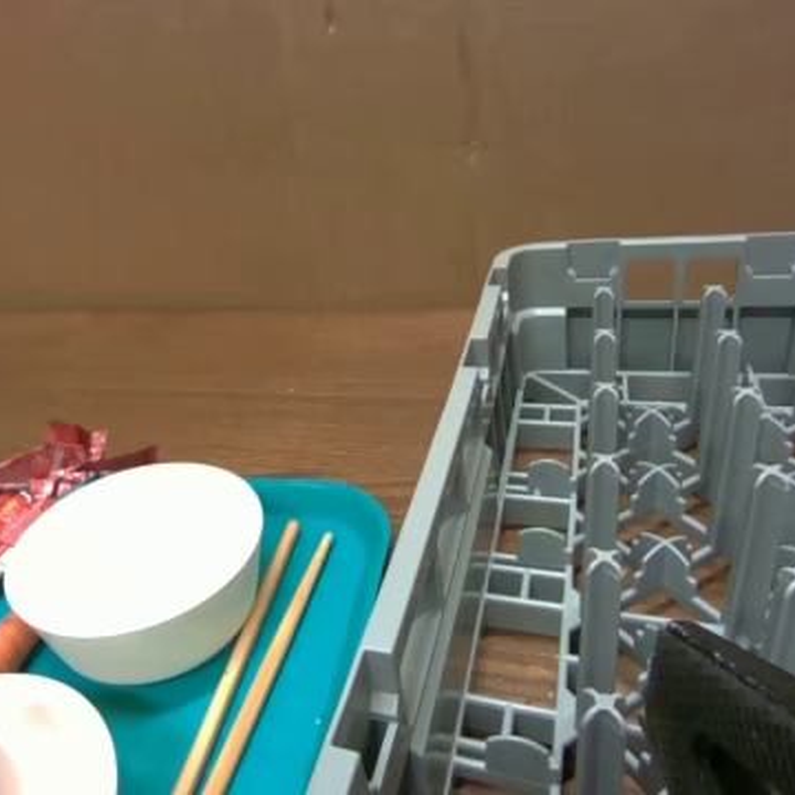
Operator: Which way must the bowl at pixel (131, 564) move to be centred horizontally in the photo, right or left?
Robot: Right
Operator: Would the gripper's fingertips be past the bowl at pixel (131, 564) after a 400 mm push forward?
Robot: Yes
